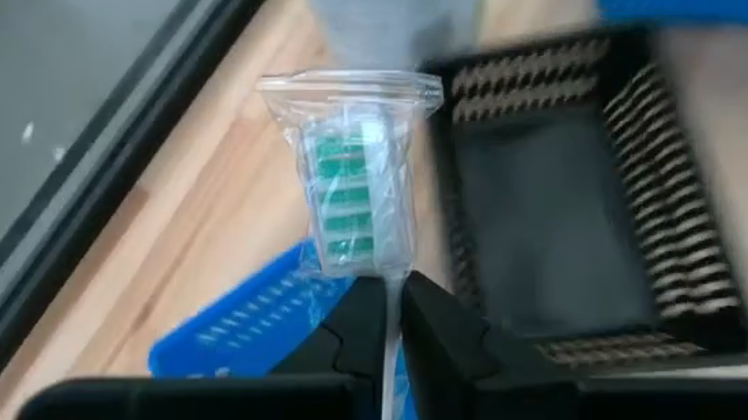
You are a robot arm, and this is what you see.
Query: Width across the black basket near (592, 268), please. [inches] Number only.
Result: 4.4
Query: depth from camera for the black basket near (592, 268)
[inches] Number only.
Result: 8.8
